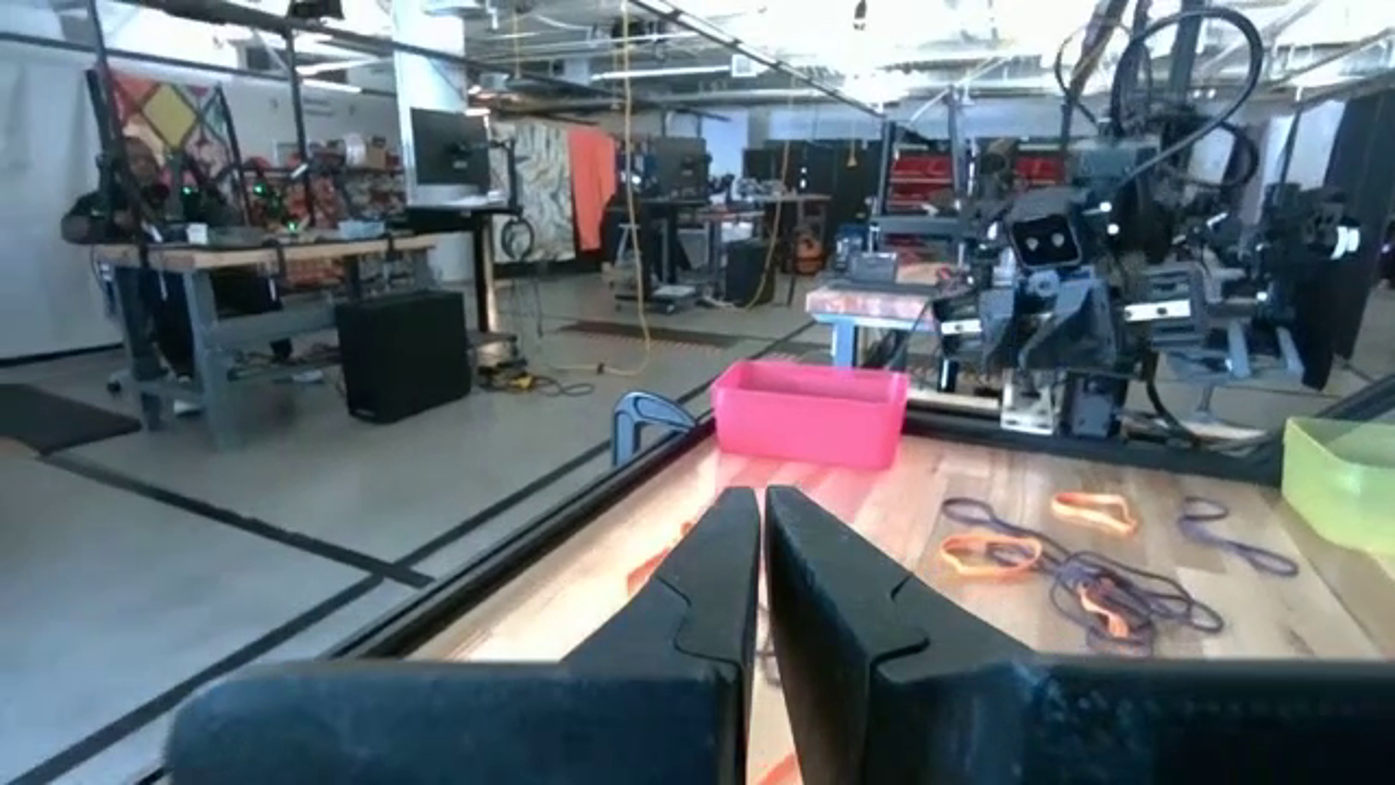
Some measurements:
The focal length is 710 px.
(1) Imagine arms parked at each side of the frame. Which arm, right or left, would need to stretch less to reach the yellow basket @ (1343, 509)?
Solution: right
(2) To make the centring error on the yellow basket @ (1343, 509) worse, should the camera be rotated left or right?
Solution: left
